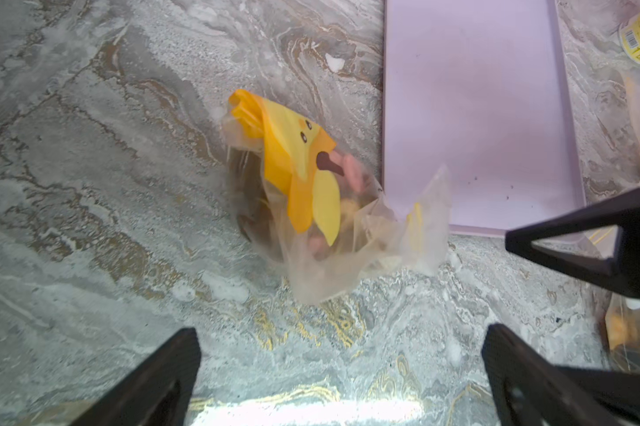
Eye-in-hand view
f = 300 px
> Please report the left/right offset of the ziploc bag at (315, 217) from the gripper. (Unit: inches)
Lining my fingers up with the ziploc bag at (315, 217) takes a sideways move of 0.7 inches to the left.
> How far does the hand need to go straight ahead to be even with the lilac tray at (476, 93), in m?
The fingertips would draw level with the lilac tray at (476, 93) after a forward move of 0.296 meters.
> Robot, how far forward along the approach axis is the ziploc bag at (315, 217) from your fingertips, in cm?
In the gripper's forward direction, the gap from the tips to the ziploc bag at (315, 217) measures 8.8 centimeters.
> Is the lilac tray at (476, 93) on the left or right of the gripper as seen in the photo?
Relative to my fingers, the lilac tray at (476, 93) is on my right.
